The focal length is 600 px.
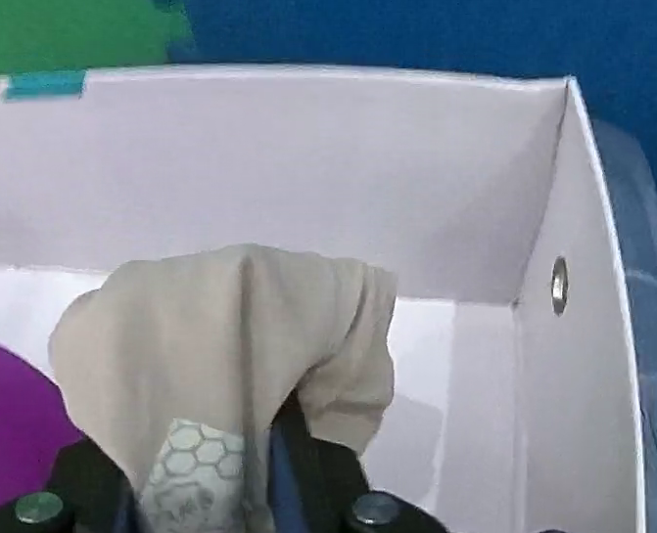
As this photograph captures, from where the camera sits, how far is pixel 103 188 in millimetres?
226

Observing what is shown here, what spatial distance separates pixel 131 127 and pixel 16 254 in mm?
118

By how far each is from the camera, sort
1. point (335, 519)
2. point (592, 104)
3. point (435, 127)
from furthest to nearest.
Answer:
point (592, 104)
point (435, 127)
point (335, 519)

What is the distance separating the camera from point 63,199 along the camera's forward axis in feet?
0.765

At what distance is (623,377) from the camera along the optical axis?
11.4 cm

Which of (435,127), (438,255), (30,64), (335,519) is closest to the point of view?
(335,519)

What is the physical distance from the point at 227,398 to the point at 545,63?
30.8cm

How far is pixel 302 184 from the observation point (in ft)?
0.697

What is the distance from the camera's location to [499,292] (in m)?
0.243

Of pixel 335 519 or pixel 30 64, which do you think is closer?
pixel 335 519

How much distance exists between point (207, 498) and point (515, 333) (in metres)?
0.176

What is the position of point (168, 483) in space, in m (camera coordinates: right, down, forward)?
(-0.025, 0.036, 0.091)

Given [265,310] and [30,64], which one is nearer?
[265,310]

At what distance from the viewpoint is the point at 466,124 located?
18.5 centimetres

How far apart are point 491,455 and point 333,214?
108 millimetres

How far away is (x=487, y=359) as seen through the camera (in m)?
0.236

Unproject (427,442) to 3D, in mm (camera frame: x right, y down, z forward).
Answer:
(39, 66, 219)

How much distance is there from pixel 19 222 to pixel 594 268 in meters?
0.236

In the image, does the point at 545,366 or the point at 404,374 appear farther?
the point at 404,374

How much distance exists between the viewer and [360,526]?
0.079 metres

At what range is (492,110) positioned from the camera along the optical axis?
0.588 feet

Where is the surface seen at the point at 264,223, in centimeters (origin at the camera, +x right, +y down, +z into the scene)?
(-2.4, -1.6, 22.9)

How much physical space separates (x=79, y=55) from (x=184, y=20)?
101 mm
